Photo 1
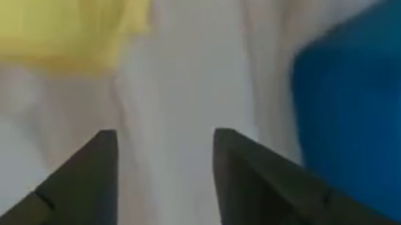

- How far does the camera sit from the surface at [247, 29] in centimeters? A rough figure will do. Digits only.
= 24
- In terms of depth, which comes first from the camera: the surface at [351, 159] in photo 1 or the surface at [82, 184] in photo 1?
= surface at [82, 184] in photo 1
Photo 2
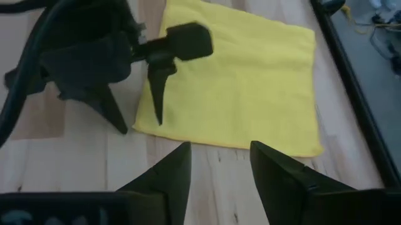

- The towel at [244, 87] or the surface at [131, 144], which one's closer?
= surface at [131, 144]
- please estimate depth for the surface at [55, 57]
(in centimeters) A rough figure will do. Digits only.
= 13
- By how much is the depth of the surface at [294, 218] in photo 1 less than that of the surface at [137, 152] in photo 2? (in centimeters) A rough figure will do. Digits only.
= 17
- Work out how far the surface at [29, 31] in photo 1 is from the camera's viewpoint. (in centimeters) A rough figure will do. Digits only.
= 16
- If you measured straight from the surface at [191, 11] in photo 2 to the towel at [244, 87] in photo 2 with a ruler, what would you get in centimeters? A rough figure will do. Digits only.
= 16
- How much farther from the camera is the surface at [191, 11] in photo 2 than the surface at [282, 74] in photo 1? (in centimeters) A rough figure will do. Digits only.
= 8
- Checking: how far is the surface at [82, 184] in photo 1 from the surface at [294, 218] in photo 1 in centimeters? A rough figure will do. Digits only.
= 3
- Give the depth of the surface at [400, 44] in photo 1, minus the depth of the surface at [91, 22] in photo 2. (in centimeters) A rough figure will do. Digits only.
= 11
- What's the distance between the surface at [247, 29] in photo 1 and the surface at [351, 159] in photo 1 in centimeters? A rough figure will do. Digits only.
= 9
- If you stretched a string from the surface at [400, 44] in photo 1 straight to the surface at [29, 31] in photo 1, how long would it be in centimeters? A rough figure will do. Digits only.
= 17
